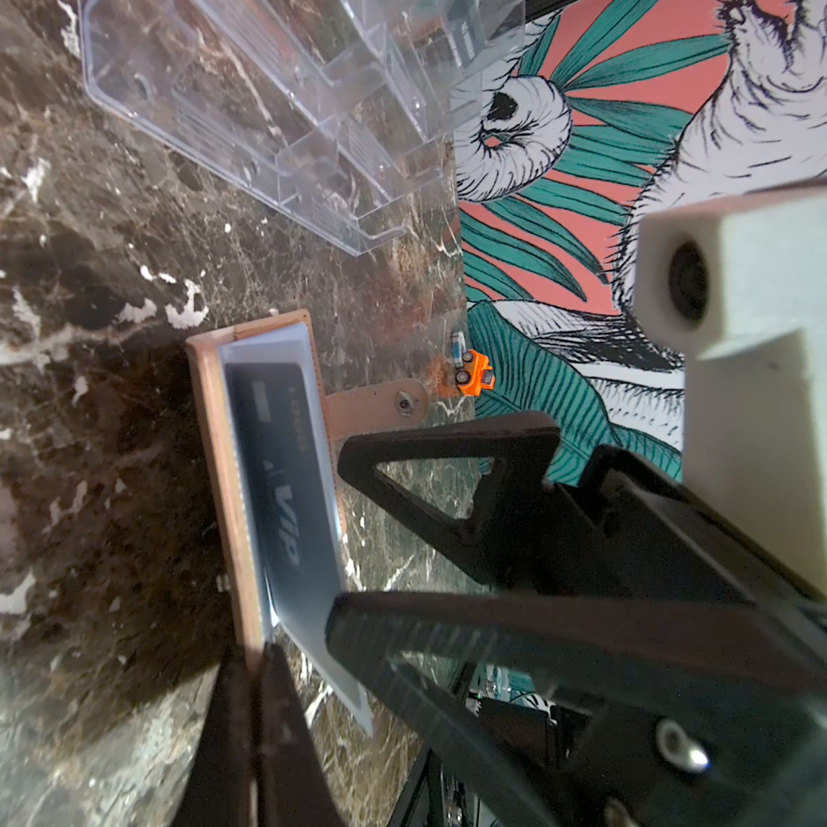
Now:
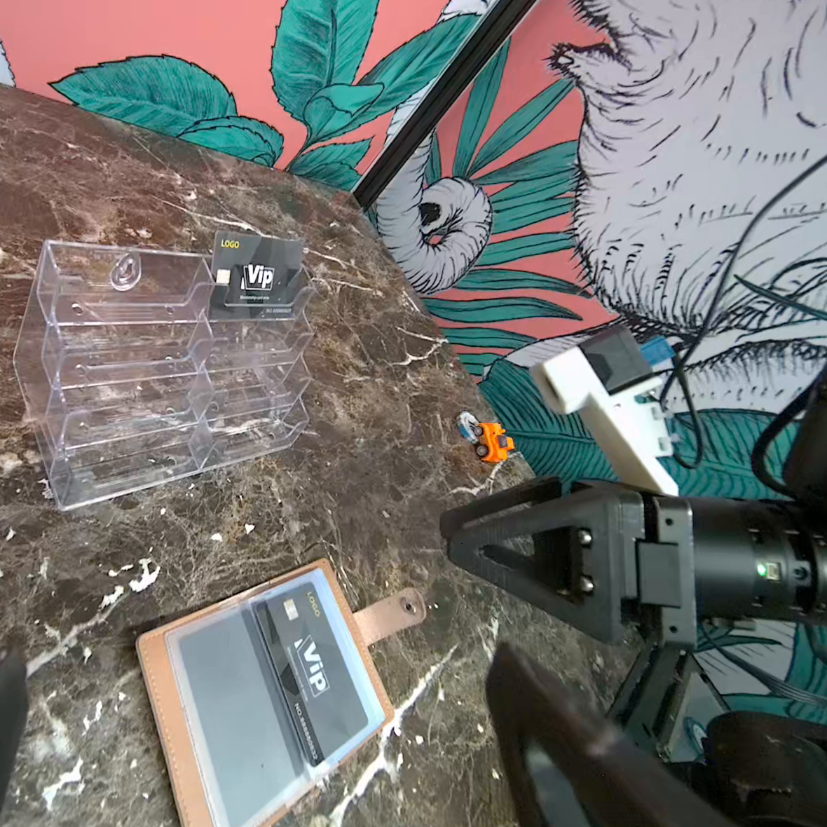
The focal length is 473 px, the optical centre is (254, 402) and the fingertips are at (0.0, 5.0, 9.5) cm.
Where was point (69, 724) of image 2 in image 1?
[25, 501]
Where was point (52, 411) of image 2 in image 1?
out of view
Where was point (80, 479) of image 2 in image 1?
[131, 68]
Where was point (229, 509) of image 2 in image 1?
[293, 286]
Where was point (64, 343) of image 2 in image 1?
out of view
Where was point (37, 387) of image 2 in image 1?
out of view
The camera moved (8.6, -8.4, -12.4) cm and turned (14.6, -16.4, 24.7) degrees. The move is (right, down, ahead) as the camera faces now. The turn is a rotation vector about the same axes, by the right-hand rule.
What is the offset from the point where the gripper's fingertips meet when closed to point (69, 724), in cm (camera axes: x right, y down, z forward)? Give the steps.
In image 1: (25, 501)
Lens distortion: small
Corrected for the turn = (25, 501) rotated by (-14.6, 16.4, -24.7) degrees = (245, 684)
Disparity in x = 245 - 69 = 176 px
Pixels from centre = 245 - 254 = -9 px
Depth = (focal length × move right - pixels from centre × move ahead) / disparity = (473 × 8.6 - (-9) × (-12.4)) / 176 = (4067.8 - 111.6) / 176 = 3956.2 / 176 = 22.5 cm
Right of the camera ≈ -8.8 cm
Down from the camera ≈ 14.4 cm
Offset = (right, down, depth) - fingertips = (-8.8, 14.4, 22.5) - (0.0, 5.0, 9.5) = (-8.8, 9.4, 13.0) cm
Would the fingertips close on that exact spot? no
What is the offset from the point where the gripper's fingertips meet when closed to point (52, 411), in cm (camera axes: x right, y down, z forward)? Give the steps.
In image 1: out of view, so can't triangulate
Estimated depth ≈ 26.6 cm
Right of the camera = (x - centre x) × depth / focal length = (52 - 254) × 26.6 / 473 = -11.4 cm
Down from the camera = (y - centre y) × depth / focal length = (411 - 402) × 26.6 / 473 = 0.5 cm
Offset = (right, down, depth) - fingertips = (-11.4, 0.5, 26.6) - (0.0, 5.0, 9.5) = (-11.4, -4.5, 17.1) cm
Would the fingertips close on that exact spot? no
